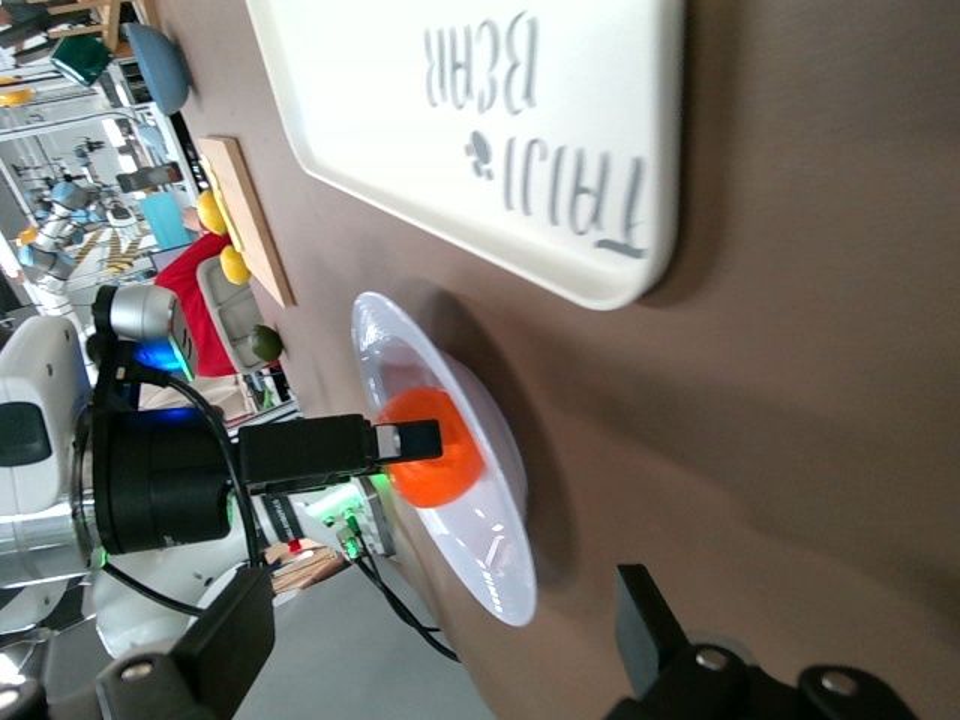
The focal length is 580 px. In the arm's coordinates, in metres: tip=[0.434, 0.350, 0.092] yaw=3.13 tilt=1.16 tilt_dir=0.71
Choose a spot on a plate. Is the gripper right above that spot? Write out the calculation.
Plate: at (477, 533)
Spot straight below the gripper: (681, 441)
Error right in the image ~ -0.104 m
Error up in the image ~ -0.195 m
Image right, in the arm's axes = (cos(yaw), sin(yaw)) = (cos(3.13), sin(3.13)) = (-1.000, 0.012)
Image up, in the arm's axes = (-sin(yaw), cos(yaw)) = (-0.012, -1.000)
Move = error right * image right + error up * image up = -0.104 * (-1.000, 0.012) + (-0.195) * (-0.012, -1.000) = (0.106, 0.194) m
New position = tip + move = (0.434, 0.350) + (0.106, 0.194) = (0.540, 0.544) m
Length of the move = sqrt(0.106**2 + 0.194**2) = 0.221 m
Lined up (within 0.02 m)? 0.221 >= 0.02, so no
